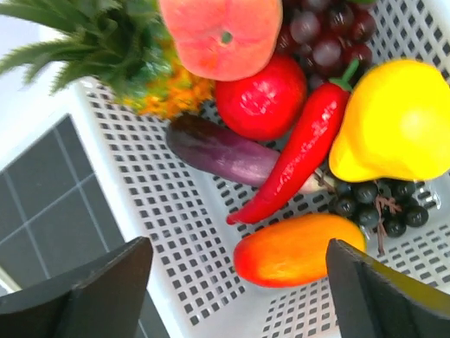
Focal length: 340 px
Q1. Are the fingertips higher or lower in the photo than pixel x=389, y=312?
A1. Higher

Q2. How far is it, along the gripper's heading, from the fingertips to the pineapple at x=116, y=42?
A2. About 13.2 centimetres

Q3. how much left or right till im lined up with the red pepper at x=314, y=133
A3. Right by 5.3 centimetres

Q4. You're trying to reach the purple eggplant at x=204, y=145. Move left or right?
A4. Left

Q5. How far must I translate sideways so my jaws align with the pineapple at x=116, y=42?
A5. Left by 7.8 centimetres

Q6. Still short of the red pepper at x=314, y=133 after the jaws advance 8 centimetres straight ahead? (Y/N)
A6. Y

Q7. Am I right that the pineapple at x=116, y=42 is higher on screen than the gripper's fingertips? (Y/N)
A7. Y

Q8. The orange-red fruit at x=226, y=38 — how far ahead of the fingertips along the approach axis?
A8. About 11.4 centimetres

